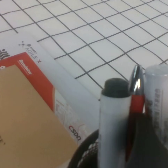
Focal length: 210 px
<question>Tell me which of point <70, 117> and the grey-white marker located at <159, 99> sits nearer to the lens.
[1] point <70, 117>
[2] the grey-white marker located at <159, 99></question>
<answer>2</answer>
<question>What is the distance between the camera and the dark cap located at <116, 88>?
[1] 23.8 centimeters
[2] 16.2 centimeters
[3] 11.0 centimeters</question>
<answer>3</answer>
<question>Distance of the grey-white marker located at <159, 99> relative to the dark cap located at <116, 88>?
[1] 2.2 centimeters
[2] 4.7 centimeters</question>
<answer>1</answer>
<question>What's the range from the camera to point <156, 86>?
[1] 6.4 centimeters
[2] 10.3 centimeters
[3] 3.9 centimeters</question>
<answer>2</answer>
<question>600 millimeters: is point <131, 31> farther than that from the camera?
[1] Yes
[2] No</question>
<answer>2</answer>
